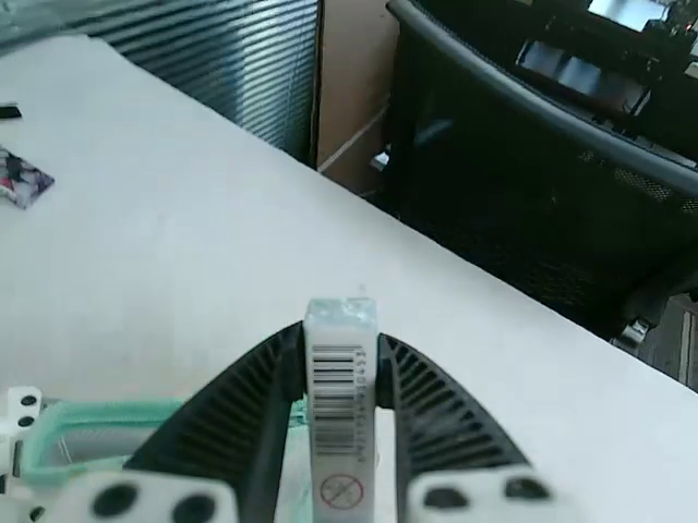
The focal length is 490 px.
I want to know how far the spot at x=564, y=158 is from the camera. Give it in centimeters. 54.8 centimeters
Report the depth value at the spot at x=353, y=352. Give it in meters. 0.122 meters
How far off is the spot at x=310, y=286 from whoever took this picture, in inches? 20.1 inches
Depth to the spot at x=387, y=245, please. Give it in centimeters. 57.2 centimeters
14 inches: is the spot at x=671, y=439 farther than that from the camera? yes
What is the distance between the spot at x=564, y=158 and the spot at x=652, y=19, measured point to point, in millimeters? 747 millimeters
